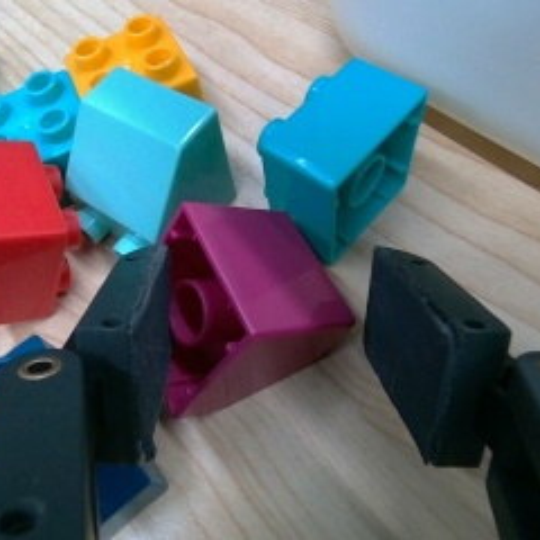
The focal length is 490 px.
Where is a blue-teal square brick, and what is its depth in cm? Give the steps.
Position in the image: (345, 154)
Endpoints: (283, 210), (410, 83)
Size in pixels = sqrt((410 - 283)^2 + (210 - 83)^2) = 180 px
Real size ≈ 3.8 cm
Distance from the camera = focal length * real size / size in pixels = 490 * 3.8 / 180 = 10.3 cm
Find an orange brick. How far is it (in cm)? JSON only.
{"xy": [131, 52], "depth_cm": 13.8}
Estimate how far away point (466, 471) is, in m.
0.094
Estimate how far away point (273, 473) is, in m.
0.099
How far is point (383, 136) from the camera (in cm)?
9.5
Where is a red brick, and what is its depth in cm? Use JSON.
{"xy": [3, 230], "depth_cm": 9.7}
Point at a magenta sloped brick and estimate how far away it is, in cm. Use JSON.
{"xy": [250, 298], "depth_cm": 8.0}
